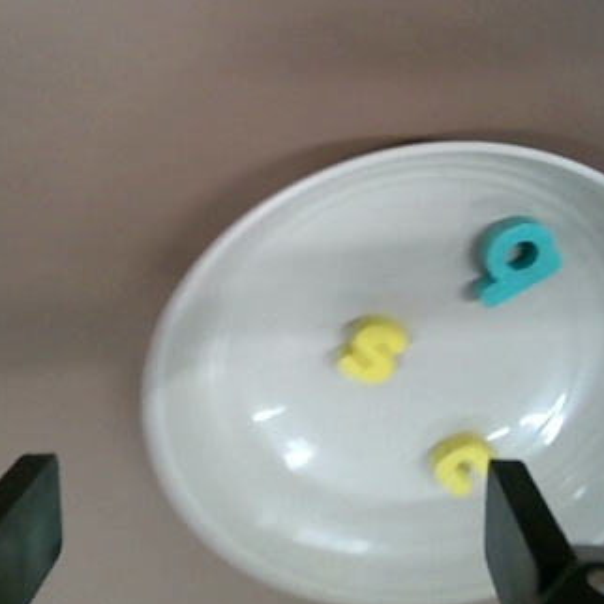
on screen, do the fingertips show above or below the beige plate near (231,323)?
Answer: below
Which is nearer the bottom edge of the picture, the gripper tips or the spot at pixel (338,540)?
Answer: the spot at pixel (338,540)
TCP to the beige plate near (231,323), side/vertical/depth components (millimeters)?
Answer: left: 22, up: 10, forward: 94
